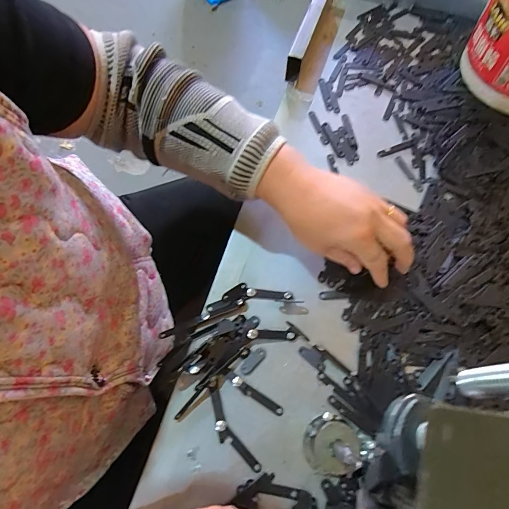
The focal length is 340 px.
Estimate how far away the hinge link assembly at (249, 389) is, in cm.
31.4
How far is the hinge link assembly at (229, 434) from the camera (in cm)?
30.2
